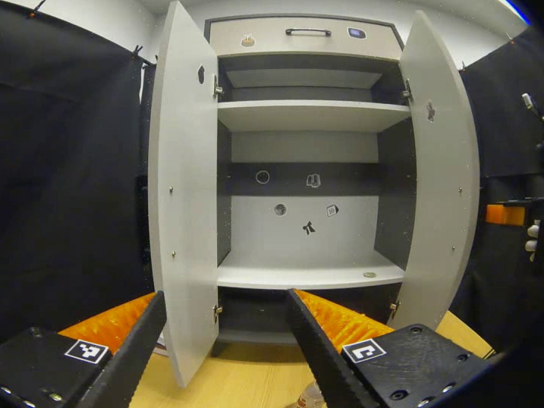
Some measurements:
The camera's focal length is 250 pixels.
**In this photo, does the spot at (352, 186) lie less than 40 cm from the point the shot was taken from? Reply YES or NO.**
NO

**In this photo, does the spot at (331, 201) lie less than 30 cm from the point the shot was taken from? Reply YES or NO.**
NO

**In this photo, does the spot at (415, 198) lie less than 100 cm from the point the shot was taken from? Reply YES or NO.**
YES

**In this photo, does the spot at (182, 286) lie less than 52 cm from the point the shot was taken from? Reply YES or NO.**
YES

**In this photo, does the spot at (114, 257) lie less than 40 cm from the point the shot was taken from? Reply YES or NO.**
NO

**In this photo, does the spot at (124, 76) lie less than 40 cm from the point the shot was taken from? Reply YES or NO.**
NO

